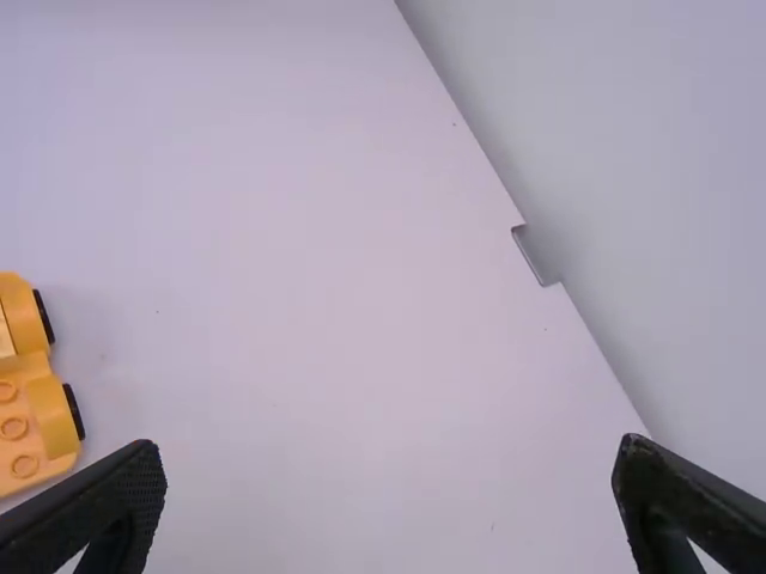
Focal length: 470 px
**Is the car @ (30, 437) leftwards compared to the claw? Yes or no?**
yes

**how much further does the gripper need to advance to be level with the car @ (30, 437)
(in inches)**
around 2.9 inches

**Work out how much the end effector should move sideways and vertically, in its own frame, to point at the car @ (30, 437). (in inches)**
left 5.8 inches and down 2.5 inches

